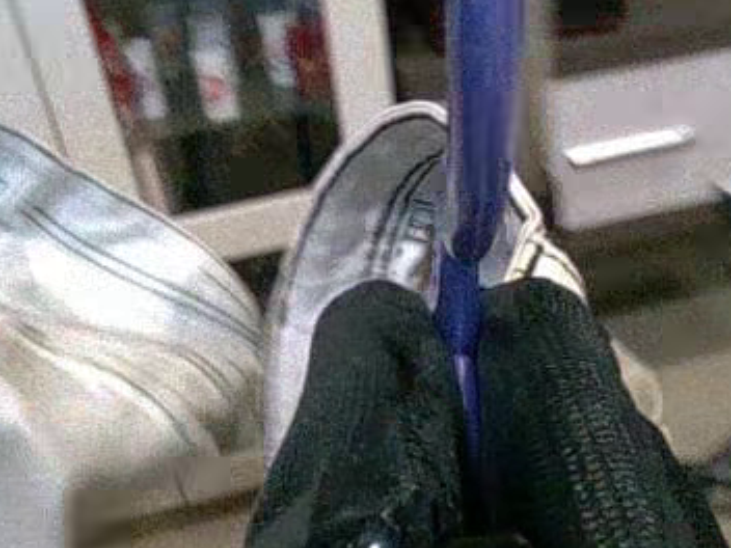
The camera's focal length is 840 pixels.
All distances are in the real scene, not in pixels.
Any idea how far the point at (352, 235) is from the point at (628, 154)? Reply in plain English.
About 78 centimetres.

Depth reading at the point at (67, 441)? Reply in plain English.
Its depth is about 25 centimetres.

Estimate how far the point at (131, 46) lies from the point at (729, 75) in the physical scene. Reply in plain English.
Estimated: 64 centimetres.

